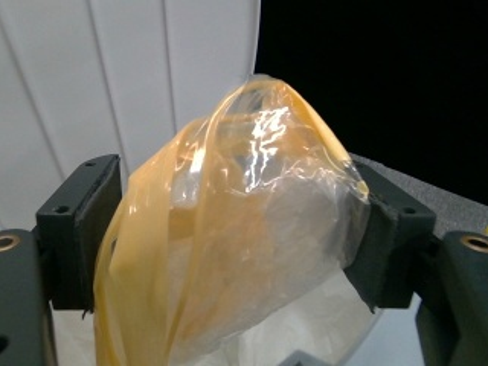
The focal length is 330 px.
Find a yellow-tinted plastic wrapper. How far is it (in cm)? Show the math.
Pixel: (237, 227)
Opposite edges: (96, 312), (339, 144)
Apparent span = √((339 − 96)² + (312 − 144)²) = 295 px
True span ≈ 7.8 cm
Distance from the camera = focal length × true span ÷ apparent span = 330 × 7.8 ÷ 295 = 8.7 cm
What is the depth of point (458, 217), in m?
1.053
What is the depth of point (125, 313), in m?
0.081
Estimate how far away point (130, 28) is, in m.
0.141
